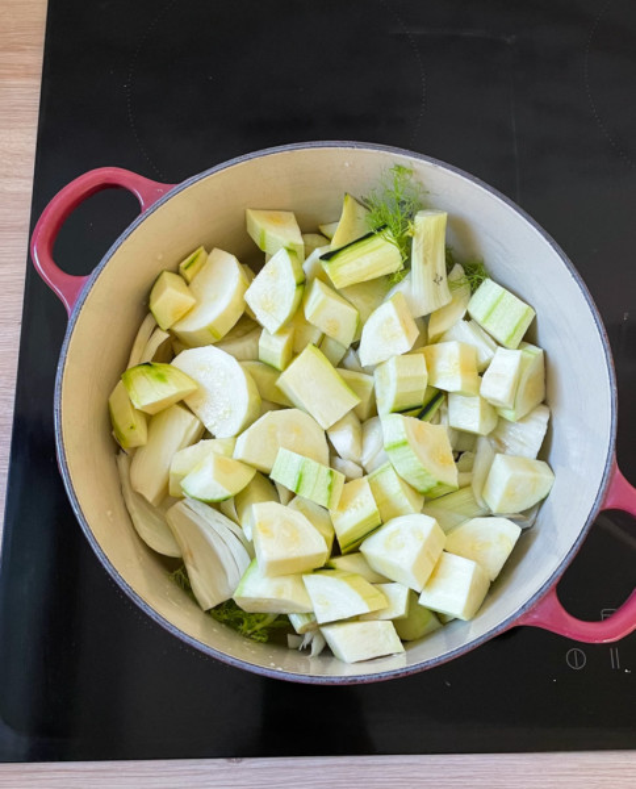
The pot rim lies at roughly 0.553 meters from the camera.
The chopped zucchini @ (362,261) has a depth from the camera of 0.620 meters.
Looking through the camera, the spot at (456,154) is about 0.698 meters away.
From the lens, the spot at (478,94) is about 0.709 meters away.
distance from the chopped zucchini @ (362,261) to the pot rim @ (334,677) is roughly 0.211 meters
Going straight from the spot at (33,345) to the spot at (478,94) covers 0.297 meters.
